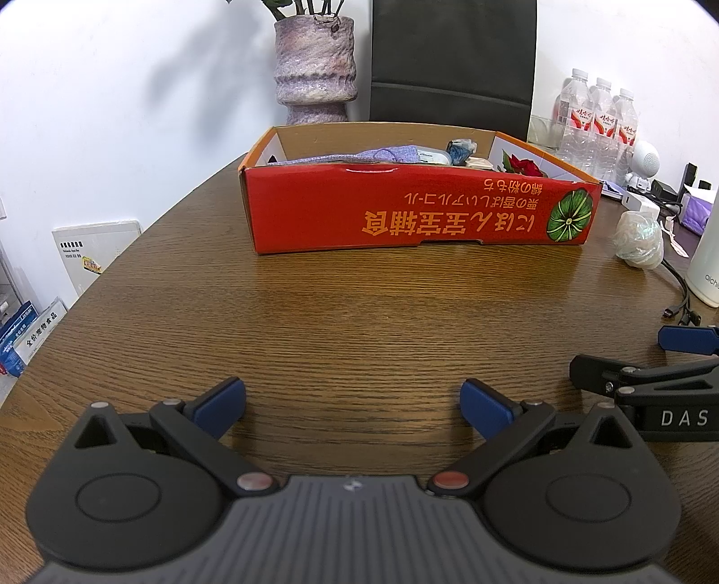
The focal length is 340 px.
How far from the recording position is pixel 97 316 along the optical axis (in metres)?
0.201

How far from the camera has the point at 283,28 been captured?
0.372 metres

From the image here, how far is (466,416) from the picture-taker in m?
0.135

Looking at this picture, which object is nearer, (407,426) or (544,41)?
(407,426)

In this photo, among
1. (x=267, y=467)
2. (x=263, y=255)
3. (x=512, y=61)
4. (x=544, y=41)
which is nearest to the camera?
(x=267, y=467)

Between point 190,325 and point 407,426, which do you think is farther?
point 190,325

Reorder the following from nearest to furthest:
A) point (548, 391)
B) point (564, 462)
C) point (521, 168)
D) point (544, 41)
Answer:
point (564, 462), point (548, 391), point (521, 168), point (544, 41)

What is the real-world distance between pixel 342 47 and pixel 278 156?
222mm

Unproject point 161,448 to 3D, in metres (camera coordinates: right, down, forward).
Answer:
(-0.059, 0.045, 0.083)

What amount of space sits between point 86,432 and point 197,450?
3.6cm

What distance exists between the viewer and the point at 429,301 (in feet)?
0.711

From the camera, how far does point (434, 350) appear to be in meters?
0.183

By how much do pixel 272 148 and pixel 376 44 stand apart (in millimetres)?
246

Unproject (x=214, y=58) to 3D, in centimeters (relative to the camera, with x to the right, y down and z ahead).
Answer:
(-27.6, -47.6, 49.1)

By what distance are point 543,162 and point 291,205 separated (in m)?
0.307

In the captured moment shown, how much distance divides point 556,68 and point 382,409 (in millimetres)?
690

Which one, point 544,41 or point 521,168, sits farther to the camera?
point 544,41

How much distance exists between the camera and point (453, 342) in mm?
188

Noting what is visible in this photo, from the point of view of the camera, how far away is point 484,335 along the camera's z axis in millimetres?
193

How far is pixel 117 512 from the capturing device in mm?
39

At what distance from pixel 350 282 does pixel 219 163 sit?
56.4cm

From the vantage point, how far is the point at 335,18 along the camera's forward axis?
1.184 ft

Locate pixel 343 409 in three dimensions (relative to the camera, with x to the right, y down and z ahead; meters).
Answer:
(-0.005, 0.052, 0.153)
